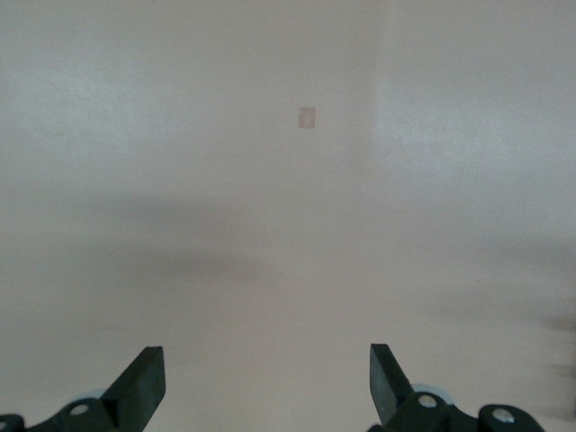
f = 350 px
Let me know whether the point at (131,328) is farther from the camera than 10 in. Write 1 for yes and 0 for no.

1

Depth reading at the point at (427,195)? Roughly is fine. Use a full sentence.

The point at (427,195) has a depth from the camera of 20 in.

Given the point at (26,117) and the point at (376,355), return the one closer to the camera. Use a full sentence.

The point at (26,117) and the point at (376,355) differ in depth, and the closer of them is the point at (376,355).

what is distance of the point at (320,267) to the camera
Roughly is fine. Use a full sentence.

From the look of it, the point at (320,267) is 21 in from the camera.

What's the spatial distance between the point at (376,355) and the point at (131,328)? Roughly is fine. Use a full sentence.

The Euclidean distance from the point at (376,355) to the point at (131,328) measures 21 in.

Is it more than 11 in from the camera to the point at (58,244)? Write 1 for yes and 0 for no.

1

